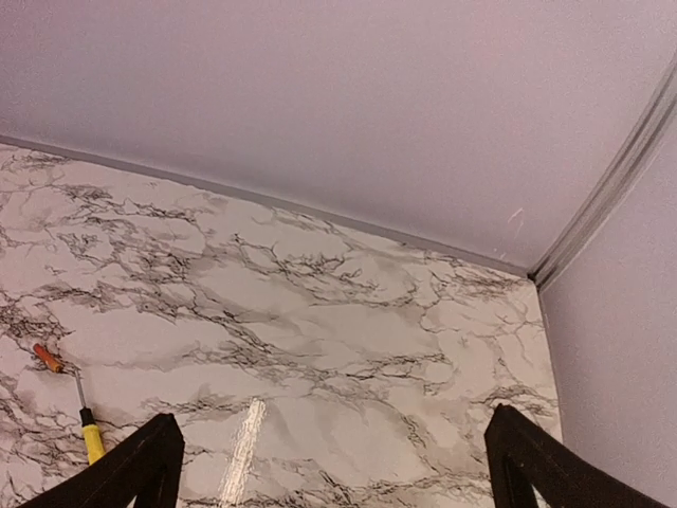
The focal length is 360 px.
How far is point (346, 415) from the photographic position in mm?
340

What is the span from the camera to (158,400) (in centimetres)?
30.5

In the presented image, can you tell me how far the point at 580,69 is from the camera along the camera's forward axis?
0.339m

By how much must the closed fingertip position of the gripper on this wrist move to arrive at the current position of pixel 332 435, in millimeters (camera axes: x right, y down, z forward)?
(0, 126, 228)

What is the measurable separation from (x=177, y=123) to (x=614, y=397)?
707 millimetres

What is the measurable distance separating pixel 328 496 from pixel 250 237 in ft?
1.073

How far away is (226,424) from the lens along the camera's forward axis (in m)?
0.307

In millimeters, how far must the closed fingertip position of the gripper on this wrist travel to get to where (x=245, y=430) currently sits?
257

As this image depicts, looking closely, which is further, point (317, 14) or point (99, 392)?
point (317, 14)

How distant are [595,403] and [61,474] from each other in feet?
1.979

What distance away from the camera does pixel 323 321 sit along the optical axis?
0.411 m

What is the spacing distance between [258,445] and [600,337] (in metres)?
0.451

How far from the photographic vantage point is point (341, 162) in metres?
0.501

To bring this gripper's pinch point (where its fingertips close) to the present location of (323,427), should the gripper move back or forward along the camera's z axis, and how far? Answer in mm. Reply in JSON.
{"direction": "forward", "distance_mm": 232}

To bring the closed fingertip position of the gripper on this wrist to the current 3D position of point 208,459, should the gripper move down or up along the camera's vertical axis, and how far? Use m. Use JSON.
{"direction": "down", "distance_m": 0.136}

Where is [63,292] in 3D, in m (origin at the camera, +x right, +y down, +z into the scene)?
(-0.315, 0.049, 0.351)

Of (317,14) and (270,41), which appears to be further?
(270,41)

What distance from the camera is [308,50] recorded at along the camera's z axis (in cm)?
39.5

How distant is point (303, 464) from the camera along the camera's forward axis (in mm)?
297

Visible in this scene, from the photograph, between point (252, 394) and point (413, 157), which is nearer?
point (252, 394)

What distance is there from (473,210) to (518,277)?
0.141 metres

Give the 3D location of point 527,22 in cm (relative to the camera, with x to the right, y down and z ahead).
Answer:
(22.6, -26.2, 32.1)

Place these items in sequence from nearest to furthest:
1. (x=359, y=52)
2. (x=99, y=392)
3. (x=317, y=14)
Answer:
1. (x=99, y=392)
2. (x=317, y=14)
3. (x=359, y=52)

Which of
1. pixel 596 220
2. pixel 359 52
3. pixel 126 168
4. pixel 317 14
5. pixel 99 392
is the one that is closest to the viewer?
pixel 99 392

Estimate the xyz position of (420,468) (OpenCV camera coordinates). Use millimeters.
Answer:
(89, 215, 311)

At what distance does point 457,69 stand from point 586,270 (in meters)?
0.354

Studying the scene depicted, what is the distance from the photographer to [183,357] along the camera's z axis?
34.3 centimetres
